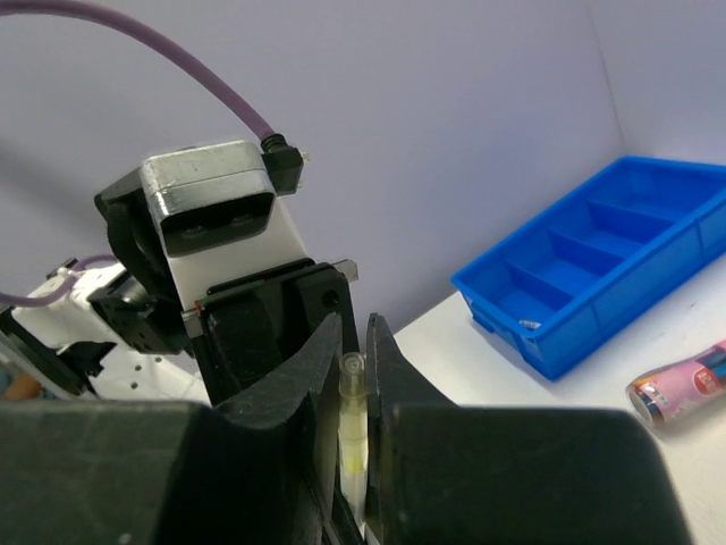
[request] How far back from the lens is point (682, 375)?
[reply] 402 millimeters
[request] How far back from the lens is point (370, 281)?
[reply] 771 millimeters
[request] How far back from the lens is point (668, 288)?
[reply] 522 millimeters
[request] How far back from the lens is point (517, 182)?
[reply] 794 millimeters
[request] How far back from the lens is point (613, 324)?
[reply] 514 millimeters
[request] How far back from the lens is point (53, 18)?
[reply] 522 millimeters
